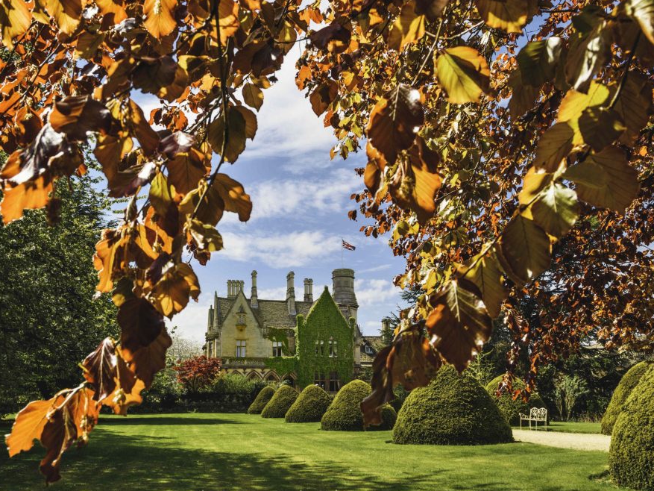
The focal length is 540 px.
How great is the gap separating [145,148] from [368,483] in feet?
29.9

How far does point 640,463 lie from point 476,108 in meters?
7.08

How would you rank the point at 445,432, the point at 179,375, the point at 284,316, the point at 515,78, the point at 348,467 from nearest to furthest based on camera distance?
the point at 515,78 < the point at 348,467 < the point at 445,432 < the point at 179,375 < the point at 284,316

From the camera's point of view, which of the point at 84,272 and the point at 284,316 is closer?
the point at 84,272

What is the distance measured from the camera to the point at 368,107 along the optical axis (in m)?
5.19

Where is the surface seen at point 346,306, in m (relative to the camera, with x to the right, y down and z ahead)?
(1.80, 5.73, 51.35)

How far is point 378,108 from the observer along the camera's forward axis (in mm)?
1333

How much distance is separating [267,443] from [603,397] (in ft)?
75.2

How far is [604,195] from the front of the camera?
1237 mm

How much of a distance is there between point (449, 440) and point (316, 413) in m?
10.9

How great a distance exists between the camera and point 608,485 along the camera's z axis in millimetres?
8995

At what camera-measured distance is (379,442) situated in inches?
595

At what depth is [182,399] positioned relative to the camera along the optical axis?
3682cm

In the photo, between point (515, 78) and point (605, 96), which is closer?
point (605, 96)

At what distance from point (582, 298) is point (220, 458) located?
9.31 m

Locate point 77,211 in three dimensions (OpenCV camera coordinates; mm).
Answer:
(-10983, -1489, 23549)

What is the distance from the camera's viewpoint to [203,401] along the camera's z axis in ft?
121

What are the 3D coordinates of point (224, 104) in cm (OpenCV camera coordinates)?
(-28, -38, 148)

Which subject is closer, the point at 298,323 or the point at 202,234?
the point at 202,234

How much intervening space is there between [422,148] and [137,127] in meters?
0.73

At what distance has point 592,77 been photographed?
1.06 m

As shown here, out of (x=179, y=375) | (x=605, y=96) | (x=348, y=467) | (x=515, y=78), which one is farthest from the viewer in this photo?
(x=179, y=375)

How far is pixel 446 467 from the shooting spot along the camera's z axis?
10797 mm
